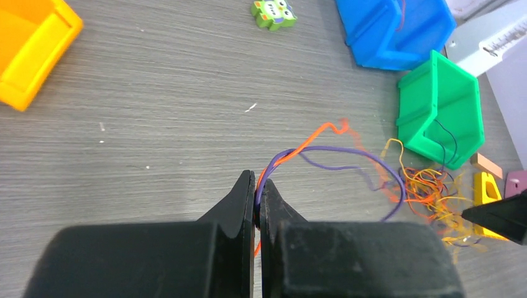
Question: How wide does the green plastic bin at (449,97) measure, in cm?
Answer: 17.4 centimeters, roughly.

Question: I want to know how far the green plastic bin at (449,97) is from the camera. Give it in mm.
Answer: 534 millimeters or so.

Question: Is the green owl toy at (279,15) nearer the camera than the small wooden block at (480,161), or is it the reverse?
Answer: That would be the green owl toy.

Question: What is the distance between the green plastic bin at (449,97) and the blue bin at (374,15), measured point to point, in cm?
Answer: Around 24.0 centimeters, point to point.

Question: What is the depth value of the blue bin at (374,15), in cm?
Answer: Depth: 44.2 centimeters.

